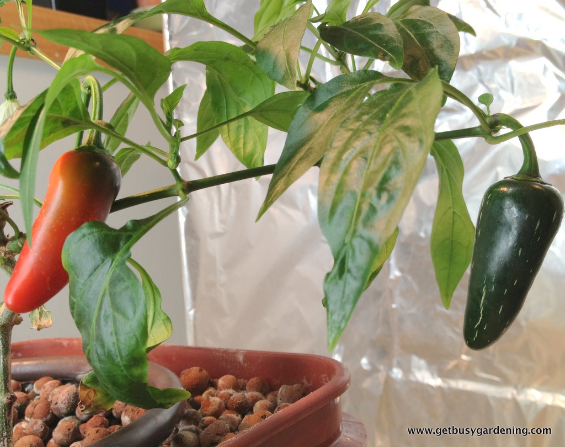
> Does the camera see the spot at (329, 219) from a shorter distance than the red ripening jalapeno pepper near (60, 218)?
Yep
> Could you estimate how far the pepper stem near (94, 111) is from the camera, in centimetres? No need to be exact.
Around 29 cm
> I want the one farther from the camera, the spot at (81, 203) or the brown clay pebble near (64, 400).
The brown clay pebble near (64, 400)
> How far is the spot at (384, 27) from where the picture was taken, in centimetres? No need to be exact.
Around 25 cm
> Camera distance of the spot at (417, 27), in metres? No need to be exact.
Around 0.26 m
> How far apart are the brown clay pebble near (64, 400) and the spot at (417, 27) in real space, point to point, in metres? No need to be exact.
Around 0.22 m
